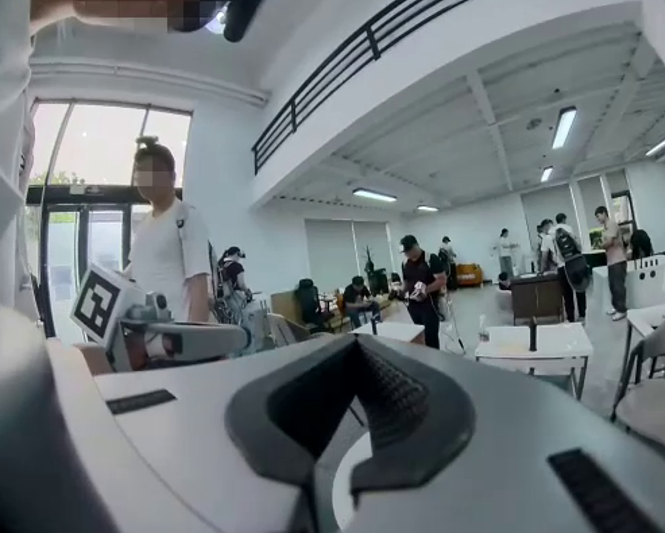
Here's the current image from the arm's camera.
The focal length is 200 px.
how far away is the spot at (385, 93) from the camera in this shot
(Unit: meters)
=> 1.26
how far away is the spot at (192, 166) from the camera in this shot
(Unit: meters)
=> 3.25
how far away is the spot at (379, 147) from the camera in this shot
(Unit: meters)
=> 2.46
